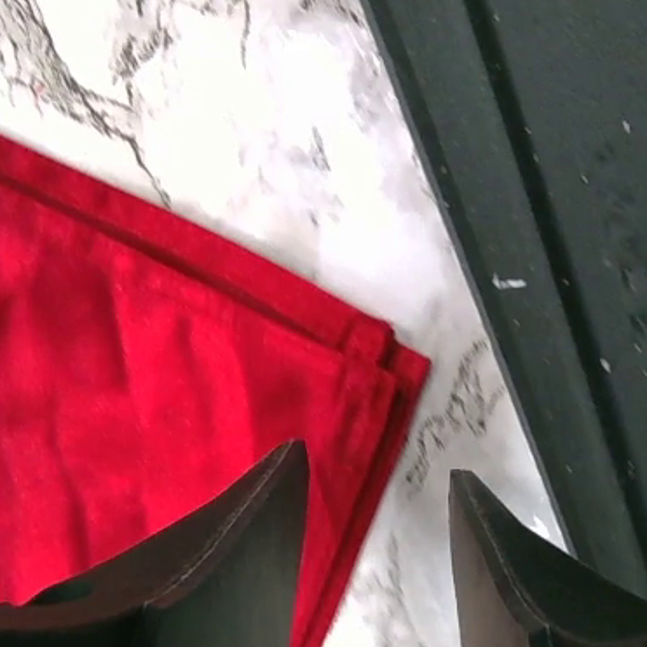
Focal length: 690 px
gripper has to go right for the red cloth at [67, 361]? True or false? false
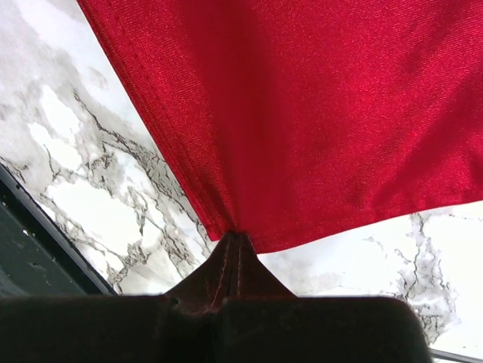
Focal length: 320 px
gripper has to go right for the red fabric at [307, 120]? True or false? true
